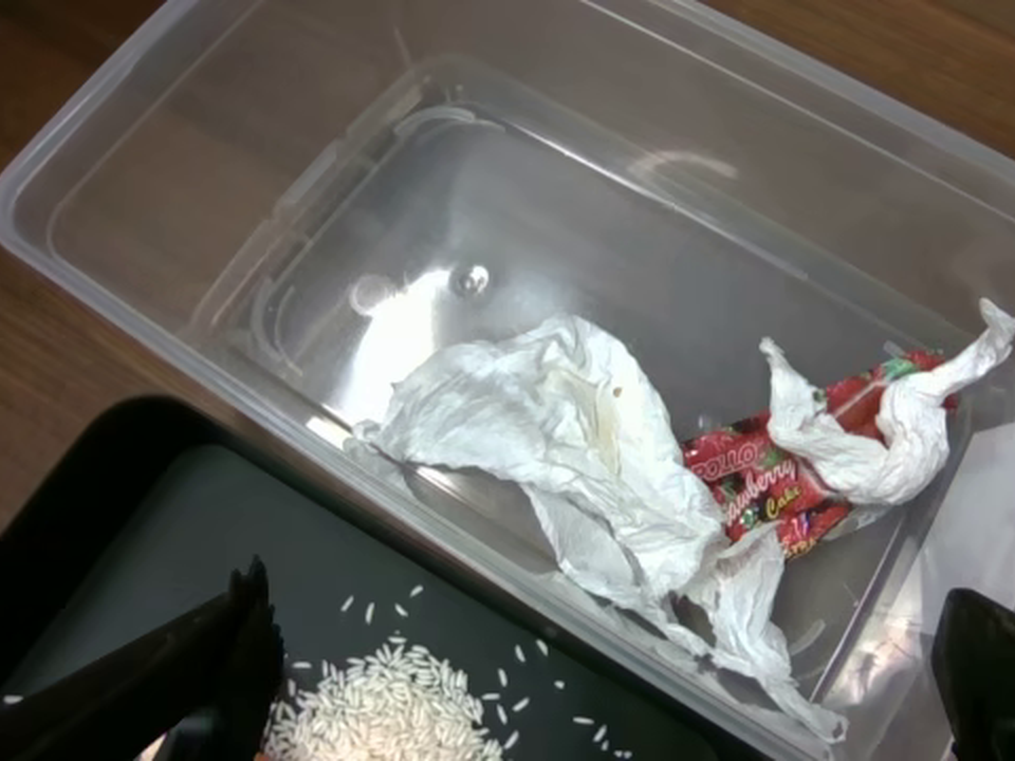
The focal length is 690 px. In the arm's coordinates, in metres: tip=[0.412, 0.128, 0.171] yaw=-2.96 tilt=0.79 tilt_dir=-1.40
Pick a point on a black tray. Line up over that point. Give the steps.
Black tray: at (163, 504)
Going straight down, the gripper lands at: (597, 621)
Gap right in the picture: about -0.175 m
Gap up in the picture: about 0.041 m
Picture right, in the arm's axes = (cos(yaw), sin(yaw)) = (cos(-2.96), sin(-2.96)) = (-0.984, -0.181)
Picture up, in the arm's axes = (-sin(yaw), cos(yaw)) = (0.181, -0.984)
Move = gap right * picture right + gap up * picture up = -0.175 * (-0.984, -0.181) + 0.041 * (0.181, -0.984) = (0.180, -0.009) m
Goal = tip + move = (0.412, 0.128) + (0.180, -0.009) = (0.592, 0.119) m
Distance to move = sqrt(0.180^2 + (-0.009)^2) = 0.180 m
Lined up already (within 0.02 m)? 0.180 >= 0.02, so no
